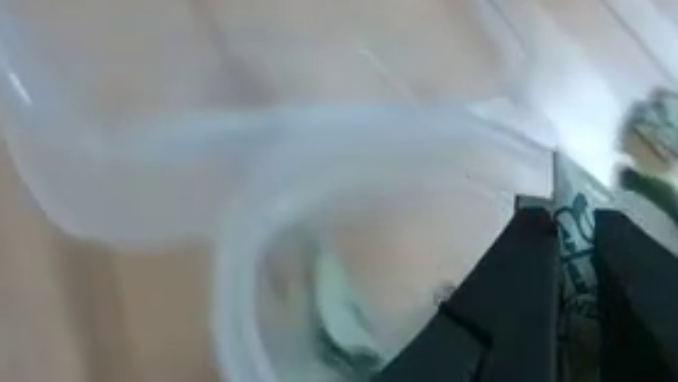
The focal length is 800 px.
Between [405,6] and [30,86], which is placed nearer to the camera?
[30,86]

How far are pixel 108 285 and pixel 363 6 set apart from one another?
155 millimetres

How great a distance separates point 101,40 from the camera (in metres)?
0.25

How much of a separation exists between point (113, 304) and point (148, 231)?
0.073 ft

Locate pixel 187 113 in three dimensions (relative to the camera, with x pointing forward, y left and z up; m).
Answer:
(0.242, 0.042, 0.023)

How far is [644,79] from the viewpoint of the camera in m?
0.34

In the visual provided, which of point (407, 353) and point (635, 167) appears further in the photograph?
point (635, 167)

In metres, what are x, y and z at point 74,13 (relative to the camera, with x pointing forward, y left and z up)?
(0.254, 0.077, 0.053)

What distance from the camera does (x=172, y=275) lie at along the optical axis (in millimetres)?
204

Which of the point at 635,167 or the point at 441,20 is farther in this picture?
the point at 441,20

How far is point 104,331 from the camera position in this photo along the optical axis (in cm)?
19.0

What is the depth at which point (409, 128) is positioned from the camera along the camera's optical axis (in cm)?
22.4

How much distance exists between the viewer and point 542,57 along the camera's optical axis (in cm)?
32.6

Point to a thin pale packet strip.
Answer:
(571, 277)

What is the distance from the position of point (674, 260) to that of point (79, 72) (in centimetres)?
19.3

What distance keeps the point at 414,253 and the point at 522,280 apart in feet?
0.49

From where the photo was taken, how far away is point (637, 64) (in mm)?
352

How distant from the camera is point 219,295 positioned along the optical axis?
0.639ft
